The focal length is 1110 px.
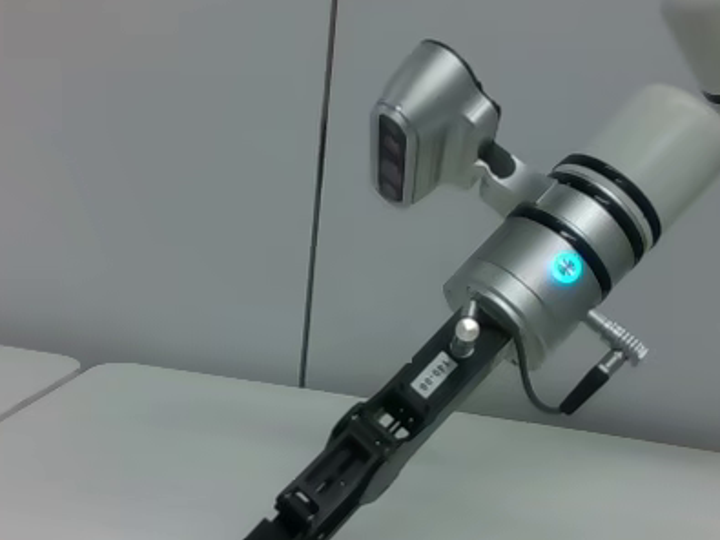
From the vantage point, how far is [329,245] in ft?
2.718

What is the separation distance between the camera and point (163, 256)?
0.850 metres

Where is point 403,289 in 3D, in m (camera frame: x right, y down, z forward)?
(0.032, 0.014, 0.826)

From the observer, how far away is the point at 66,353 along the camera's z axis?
87.8 cm

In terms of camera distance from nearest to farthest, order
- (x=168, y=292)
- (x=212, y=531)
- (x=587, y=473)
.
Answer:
(x=212, y=531) → (x=587, y=473) → (x=168, y=292)

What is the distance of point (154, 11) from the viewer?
815 millimetres

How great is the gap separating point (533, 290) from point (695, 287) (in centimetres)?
36.0

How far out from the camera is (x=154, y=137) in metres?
0.833

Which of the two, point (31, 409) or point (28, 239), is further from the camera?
point (28, 239)

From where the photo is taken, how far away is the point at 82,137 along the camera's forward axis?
0.841m

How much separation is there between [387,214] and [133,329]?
0.222 m

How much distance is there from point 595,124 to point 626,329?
0.482 ft

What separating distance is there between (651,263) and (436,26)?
223 millimetres

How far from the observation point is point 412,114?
510 millimetres

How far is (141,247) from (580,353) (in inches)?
13.36

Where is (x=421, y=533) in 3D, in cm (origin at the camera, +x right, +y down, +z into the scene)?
(3.4, 14.2, 59.5)

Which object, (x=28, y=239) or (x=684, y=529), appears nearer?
(x=684, y=529)

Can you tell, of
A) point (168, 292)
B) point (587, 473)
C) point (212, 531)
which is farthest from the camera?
point (168, 292)

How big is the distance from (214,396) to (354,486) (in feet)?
1.182

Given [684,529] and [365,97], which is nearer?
[684,529]

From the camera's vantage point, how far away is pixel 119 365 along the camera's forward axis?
84.1 centimetres

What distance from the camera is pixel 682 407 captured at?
0.813m

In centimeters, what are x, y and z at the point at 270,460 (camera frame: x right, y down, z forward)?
(-5.5, 11.8, 67.9)
